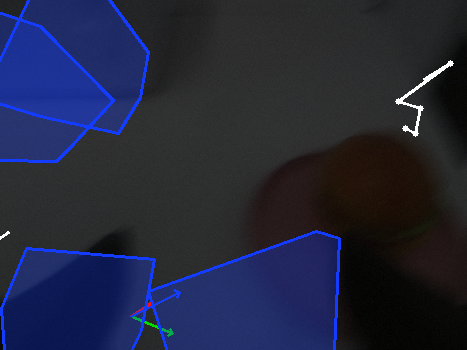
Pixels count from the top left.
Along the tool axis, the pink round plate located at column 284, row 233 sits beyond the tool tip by 0.217 metres.
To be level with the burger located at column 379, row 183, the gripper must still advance 0.160 metres.
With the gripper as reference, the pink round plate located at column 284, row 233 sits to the right.
